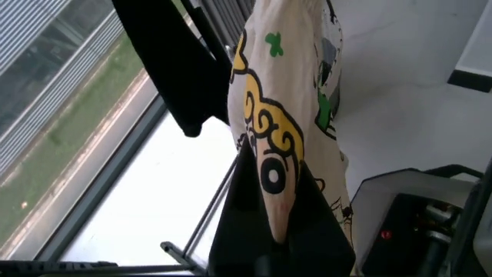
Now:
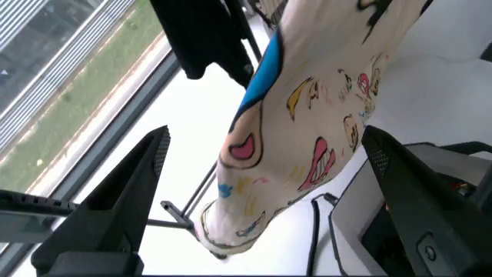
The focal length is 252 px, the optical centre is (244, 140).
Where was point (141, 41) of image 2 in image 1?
[126, 74]
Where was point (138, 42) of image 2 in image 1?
[124, 75]
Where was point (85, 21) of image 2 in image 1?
[70, 58]
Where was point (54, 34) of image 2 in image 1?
[37, 73]
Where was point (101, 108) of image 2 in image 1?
[88, 143]
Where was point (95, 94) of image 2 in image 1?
[82, 129]
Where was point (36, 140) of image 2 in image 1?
[20, 181]
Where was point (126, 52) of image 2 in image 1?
[112, 86]
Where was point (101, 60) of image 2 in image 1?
[86, 95]
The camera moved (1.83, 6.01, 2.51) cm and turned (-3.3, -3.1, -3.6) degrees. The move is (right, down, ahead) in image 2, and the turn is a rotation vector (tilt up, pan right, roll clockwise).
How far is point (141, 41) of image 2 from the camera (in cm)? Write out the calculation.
Match in image 1: (126, 74)
Lens distortion: small
Corrected for the turn = (126, 74) rotated by (3.3, 3.1, 3.6) degrees = (145, 53)
Shift in y = 53 − 41 = 12 px
Pixels from centre = 53 − 140 = -87 px
Depth = (focal length × move down − pixels from centre × move ahead) / shift = (252 × 6.01 − (-87) × 2.51) / 12 = (1514.52 − (-218.37)) / 12 = 1732.89 / 12 = 144.4 cm
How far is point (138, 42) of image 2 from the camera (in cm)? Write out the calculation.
Match in image 1: (124, 75)
Lens distortion: small
Corrected for the turn = (124, 75) rotated by (3.3, 3.1, 3.6) degrees = (143, 54)
Shift in y = 54 − 42 = 12 px
Pixels from centre = 54 − 140 = -86 px
Depth = (focal length × move down − pixels from centre × move ahead) / shift = (252 × 6.01 − (-86) × 2.51) / 12 = (1514.52 − (-215.86)) / 12 = 1730.38 / 12 = 144.2 cm
